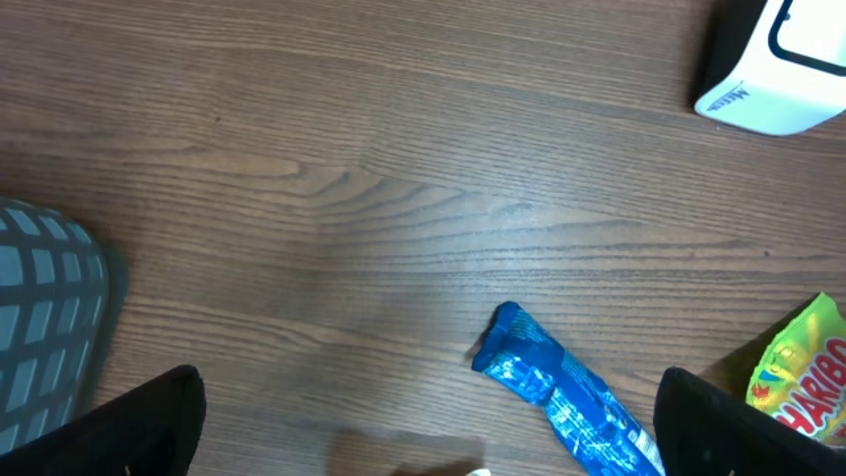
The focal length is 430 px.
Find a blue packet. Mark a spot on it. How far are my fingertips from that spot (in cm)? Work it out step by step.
Where the fingertips would meet: at (419, 391), depth ≈ 9.5 cm
Blue packet: at (521, 357), depth ≈ 30.7 cm
Forward = object depth - fingertip depth = 30.7 - 9.5 = 21.2 cm
Right of the fingertips ≈ 7.1 cm
Down from the fingertips ≈ 5.1 cm
Straight-line distance = sqrt(forward^2 + right^2 + down^2) = sqrt(21.2^2 + 7.1^2 + 5.1^2) = 22.9 cm
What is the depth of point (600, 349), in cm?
34.2
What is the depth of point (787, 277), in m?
0.35
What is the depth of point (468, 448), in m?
0.33
